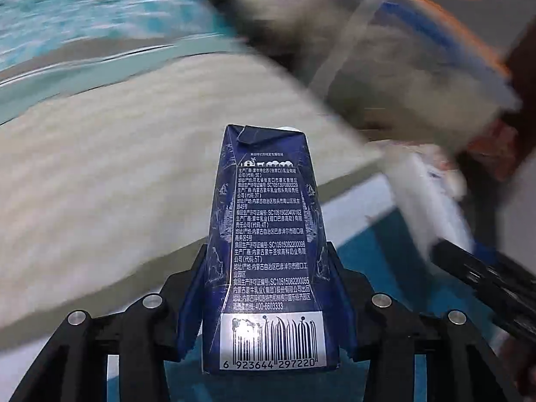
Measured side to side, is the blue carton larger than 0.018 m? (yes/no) Yes
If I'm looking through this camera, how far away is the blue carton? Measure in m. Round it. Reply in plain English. Estimated at 0.09 m.
